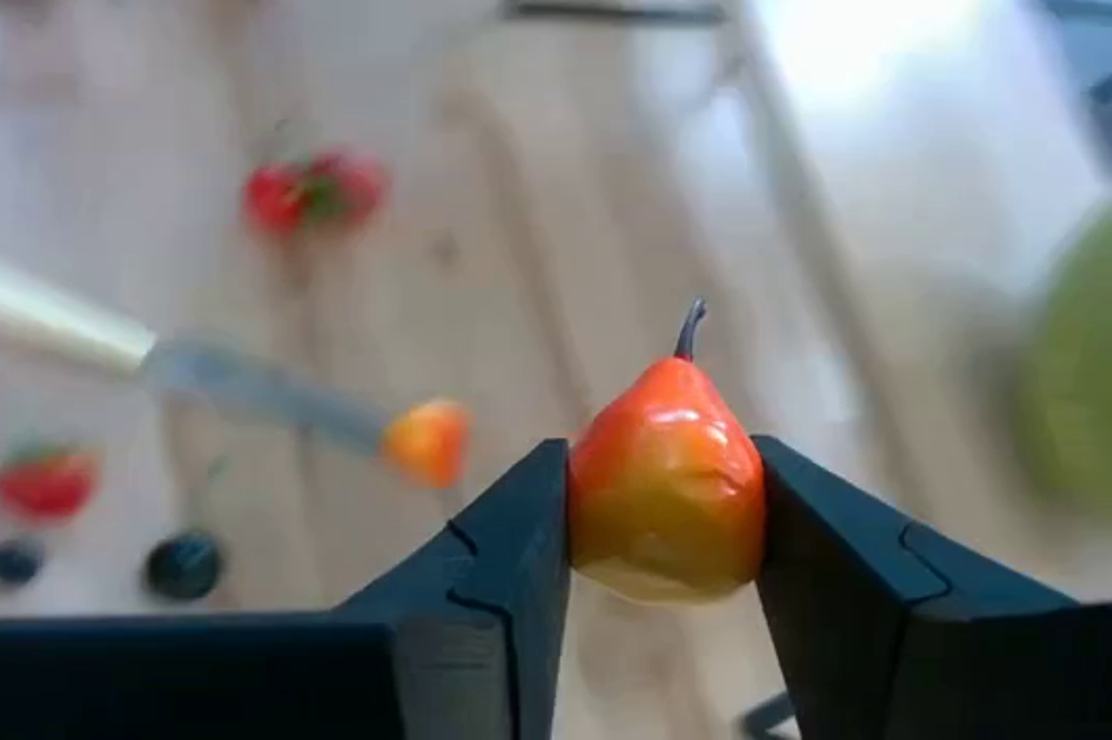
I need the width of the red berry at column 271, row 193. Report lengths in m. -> 0.023 metres
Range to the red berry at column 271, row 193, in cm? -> 28.1 centimetres
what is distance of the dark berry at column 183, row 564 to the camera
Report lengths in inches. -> 9.2 inches
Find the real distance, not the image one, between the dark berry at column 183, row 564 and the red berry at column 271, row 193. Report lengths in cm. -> 14.8 centimetres
